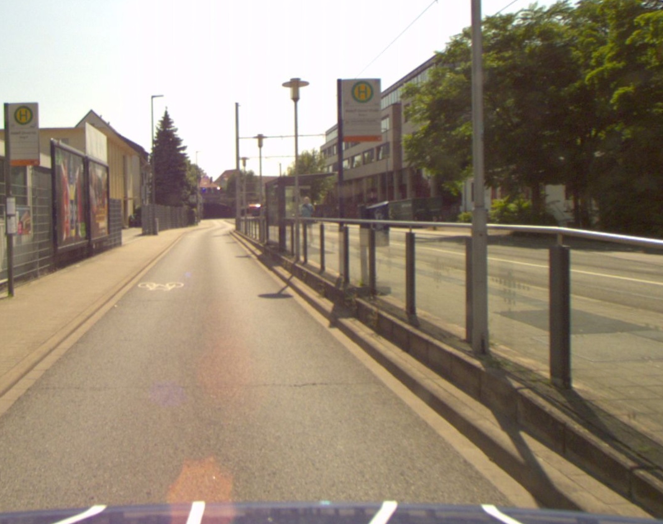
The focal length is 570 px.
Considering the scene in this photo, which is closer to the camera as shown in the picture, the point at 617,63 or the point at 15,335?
the point at 15,335

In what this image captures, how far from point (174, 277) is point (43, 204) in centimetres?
374

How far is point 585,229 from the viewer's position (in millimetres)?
30759

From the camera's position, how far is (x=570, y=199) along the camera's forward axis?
39383mm

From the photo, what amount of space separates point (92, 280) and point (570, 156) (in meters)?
22.5

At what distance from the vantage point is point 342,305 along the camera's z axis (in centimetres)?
870

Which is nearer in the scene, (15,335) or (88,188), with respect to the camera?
(15,335)

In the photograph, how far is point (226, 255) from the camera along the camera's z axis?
21.5 meters

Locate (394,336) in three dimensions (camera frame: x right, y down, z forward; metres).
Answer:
(0.57, 0.79, 6.47)

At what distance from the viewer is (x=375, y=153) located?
82259mm

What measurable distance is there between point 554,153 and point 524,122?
3.31m

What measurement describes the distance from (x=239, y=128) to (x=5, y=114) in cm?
3557

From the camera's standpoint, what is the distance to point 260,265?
18.2 m

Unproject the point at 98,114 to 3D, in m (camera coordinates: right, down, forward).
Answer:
(-25.97, -16.26, 57.71)

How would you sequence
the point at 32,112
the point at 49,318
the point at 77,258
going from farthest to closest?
the point at 77,258 → the point at 32,112 → the point at 49,318

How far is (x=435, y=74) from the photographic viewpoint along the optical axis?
31.0 meters

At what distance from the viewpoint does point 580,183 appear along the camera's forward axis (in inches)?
1066

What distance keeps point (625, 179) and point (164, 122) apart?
4537 centimetres

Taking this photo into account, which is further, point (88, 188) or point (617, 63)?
point (617, 63)

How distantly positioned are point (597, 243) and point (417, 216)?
2382 cm

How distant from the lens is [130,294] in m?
11.2

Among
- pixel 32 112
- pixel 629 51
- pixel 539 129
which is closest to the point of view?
pixel 32 112

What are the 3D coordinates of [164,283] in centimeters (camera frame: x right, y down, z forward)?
(-397, 53, 1276)
